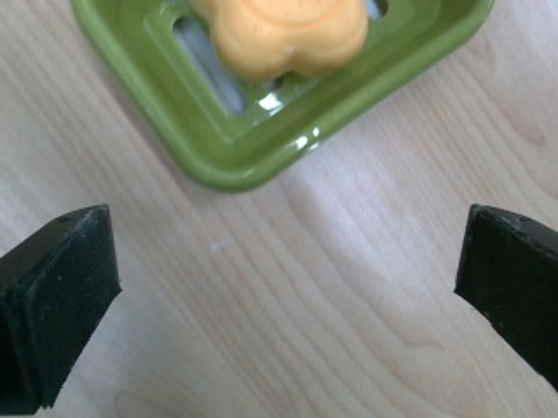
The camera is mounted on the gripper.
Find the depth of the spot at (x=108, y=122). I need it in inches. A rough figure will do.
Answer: Around 6 inches
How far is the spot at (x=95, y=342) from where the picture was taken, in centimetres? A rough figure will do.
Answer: Around 16 centimetres
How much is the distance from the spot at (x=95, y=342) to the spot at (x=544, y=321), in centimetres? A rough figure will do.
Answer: Around 16 centimetres
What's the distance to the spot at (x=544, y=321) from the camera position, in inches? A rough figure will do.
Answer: Around 3 inches
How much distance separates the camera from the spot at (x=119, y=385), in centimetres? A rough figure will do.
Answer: Around 16 centimetres
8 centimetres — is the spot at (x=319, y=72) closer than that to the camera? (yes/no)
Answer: No
